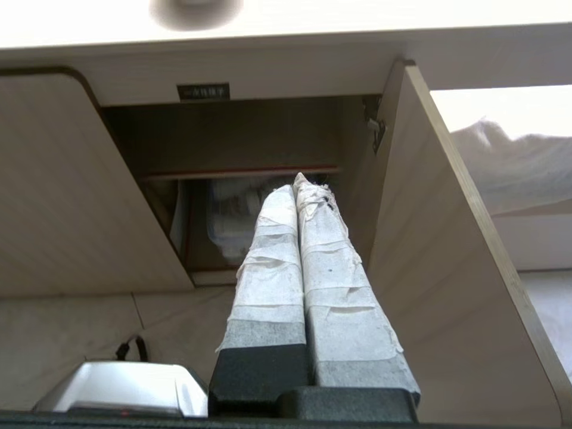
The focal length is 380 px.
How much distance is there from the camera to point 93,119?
20.11 inches

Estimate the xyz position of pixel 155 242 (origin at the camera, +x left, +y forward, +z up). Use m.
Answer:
(0.302, 0.872, -0.065)

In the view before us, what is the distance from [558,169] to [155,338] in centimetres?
117.6

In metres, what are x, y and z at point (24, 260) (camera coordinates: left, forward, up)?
(0.652, 0.913, -0.114)

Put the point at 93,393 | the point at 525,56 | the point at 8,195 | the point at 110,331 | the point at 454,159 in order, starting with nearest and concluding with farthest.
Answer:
1. the point at 454,159
2. the point at 525,56
3. the point at 8,195
4. the point at 93,393
5. the point at 110,331

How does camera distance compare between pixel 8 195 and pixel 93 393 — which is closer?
pixel 8 195

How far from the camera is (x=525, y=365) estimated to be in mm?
324

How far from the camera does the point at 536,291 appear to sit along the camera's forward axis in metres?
1.282

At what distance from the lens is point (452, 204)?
0.406 meters

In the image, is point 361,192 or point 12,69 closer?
point 12,69

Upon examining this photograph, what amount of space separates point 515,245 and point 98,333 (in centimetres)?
127.9

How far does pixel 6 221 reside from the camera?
739 mm

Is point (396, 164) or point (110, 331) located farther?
point (110, 331)

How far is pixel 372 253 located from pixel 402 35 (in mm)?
360

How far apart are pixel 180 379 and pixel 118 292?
1.621 feet

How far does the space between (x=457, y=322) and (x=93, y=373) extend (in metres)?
0.849

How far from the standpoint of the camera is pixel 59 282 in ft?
3.510

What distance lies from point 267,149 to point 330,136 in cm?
15.5

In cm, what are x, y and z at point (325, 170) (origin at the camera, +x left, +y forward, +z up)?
(-8.8, 87.6, 9.8)

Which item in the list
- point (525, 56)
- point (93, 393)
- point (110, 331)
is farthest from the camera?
point (110, 331)

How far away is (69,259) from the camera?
933 millimetres

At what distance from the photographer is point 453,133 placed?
0.760 metres

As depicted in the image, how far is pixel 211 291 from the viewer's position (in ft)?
4.134
